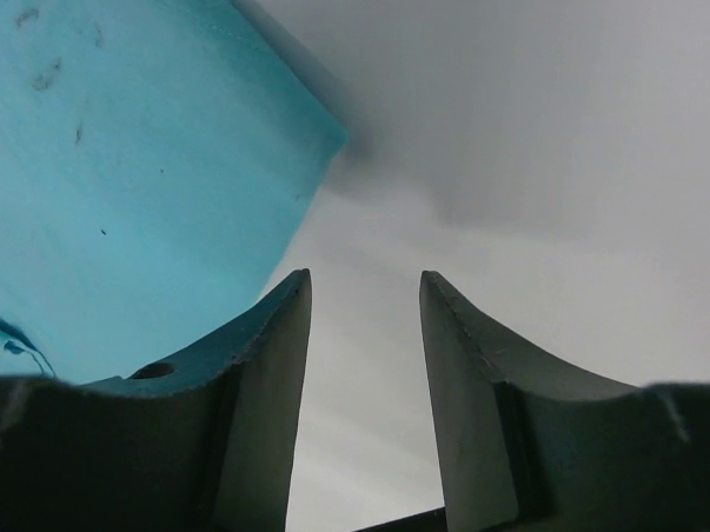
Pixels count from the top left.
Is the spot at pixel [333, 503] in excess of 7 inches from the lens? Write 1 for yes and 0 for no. 1
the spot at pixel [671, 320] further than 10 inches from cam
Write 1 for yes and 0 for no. 0
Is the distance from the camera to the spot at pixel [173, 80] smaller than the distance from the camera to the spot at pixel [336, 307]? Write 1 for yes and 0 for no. 1
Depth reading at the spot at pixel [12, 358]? 15 inches
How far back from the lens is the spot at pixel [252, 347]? 3 inches
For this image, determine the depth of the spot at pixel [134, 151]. 7 inches
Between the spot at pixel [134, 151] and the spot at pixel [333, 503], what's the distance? 11 inches
